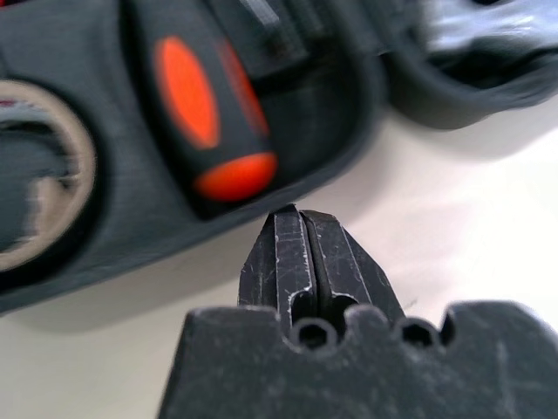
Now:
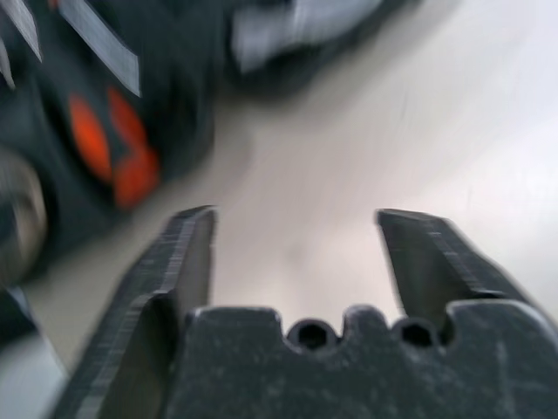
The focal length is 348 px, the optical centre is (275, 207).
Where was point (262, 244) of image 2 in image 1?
hidden
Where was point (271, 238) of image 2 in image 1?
hidden
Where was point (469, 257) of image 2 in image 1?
on the gripper
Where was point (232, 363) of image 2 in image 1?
on the gripper
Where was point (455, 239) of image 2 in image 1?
on the gripper
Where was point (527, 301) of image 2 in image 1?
on the gripper
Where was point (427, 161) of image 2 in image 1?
hidden
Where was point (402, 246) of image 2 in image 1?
on the gripper
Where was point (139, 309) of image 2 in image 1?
on the gripper
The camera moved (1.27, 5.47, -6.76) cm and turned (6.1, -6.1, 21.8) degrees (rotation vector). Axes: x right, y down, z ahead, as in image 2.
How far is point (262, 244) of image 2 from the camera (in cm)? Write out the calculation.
Match in image 1: hidden, so can't triangulate
Estimated depth ~ 16.5 cm
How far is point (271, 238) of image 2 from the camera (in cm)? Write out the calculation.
Match in image 1: hidden, so can't triangulate
Estimated depth ~ 16.6 cm
